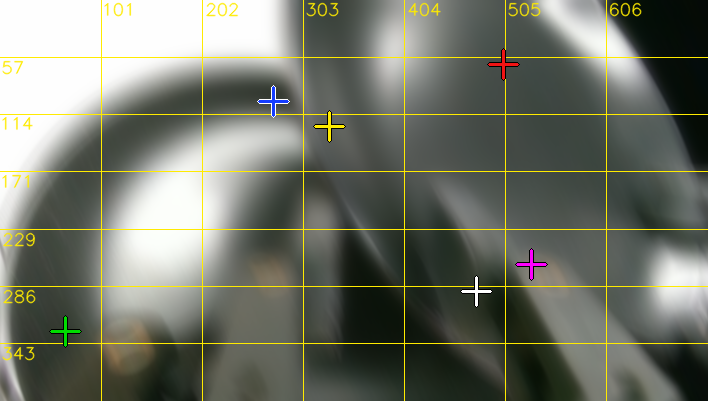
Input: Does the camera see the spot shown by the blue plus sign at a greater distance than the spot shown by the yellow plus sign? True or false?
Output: True.
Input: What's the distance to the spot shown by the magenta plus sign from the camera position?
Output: As far as I can tell, the spot shown by the magenta plus sign is 7.0cm from the camera.
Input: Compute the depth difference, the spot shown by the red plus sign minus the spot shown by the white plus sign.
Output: The range offset of the spot shown by the red plus sign beyond the spot shown by the white plus sign is 9.8cm.
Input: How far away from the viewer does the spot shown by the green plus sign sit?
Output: In this image, the depth of the spot shown by the green plus sign is roughly 11.8cm.
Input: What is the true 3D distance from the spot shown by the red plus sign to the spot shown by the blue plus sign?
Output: The vector from the spot shown by the red plus sign to the spot shown by the blue plus sign has a length of 12.2cm.
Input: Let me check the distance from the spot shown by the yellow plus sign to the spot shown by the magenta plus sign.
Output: The distance separating the spot shown by the yellow plus sign and the spot shown by the magenta plus sign is roughly 6.1cm.
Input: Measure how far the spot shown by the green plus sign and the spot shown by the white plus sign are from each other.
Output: Going straight from the spot shown by the green plus sign to the spot shown by the white plus sign covers 13.0cm.
